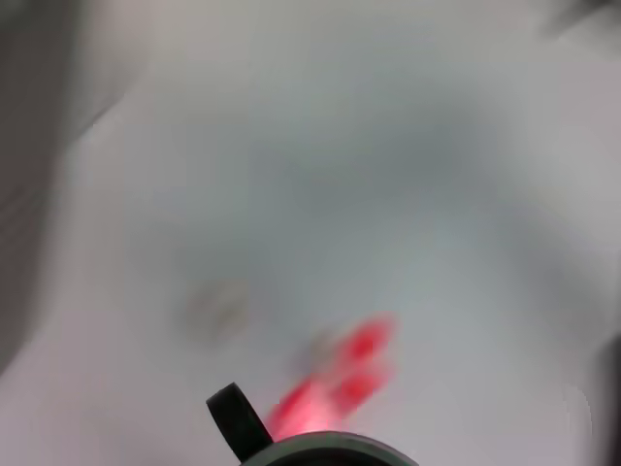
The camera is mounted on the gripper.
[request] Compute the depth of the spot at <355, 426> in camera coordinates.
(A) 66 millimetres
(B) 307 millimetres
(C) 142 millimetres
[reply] (B) 307 millimetres
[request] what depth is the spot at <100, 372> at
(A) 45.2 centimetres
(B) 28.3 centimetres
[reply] (B) 28.3 centimetres
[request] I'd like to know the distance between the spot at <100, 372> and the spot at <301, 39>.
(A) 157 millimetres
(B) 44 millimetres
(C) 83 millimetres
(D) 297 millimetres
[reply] (D) 297 millimetres
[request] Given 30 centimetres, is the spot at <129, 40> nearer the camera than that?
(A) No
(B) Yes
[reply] (A) No
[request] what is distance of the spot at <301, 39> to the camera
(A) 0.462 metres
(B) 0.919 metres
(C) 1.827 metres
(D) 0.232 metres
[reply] (A) 0.462 metres
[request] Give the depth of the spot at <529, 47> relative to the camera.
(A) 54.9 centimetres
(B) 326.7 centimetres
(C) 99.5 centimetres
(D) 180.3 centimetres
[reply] (A) 54.9 centimetres
